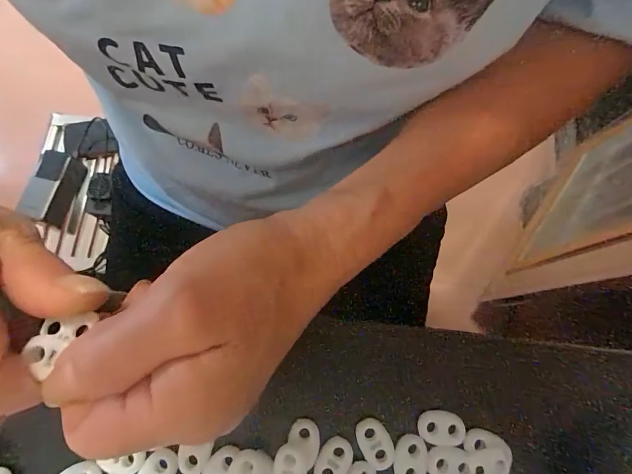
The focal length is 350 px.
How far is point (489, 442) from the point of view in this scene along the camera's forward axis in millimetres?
166

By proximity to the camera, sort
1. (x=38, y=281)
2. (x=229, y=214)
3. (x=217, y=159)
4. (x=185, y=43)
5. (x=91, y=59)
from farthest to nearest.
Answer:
(x=229, y=214) → (x=217, y=159) → (x=91, y=59) → (x=185, y=43) → (x=38, y=281)

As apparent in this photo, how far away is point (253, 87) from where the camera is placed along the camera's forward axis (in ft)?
0.587

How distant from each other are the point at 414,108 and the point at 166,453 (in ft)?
0.713

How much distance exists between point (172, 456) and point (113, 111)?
0.813 ft

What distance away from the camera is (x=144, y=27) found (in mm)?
157

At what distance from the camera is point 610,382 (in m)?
0.175

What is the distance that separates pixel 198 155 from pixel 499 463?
262mm

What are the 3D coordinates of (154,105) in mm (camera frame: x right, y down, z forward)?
(-98, -79, 212)

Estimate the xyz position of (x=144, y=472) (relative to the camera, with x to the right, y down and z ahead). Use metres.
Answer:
(-0.080, 0.110, 0.163)

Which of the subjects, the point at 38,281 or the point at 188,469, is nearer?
the point at 38,281

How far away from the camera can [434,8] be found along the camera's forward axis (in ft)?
0.439

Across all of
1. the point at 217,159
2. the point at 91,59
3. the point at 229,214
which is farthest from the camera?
the point at 229,214

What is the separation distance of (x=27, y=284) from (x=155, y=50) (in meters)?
0.117

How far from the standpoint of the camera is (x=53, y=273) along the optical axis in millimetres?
128

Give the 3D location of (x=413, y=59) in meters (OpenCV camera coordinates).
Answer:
(0.043, -0.077, 0.152)

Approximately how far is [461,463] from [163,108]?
0.816 ft

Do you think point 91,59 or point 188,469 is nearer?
point 188,469

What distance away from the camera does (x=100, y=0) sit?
148 mm

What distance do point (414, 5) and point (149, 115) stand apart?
0.166 m

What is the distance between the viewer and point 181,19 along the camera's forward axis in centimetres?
15.2

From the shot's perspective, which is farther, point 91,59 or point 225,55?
point 91,59

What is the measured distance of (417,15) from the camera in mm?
137
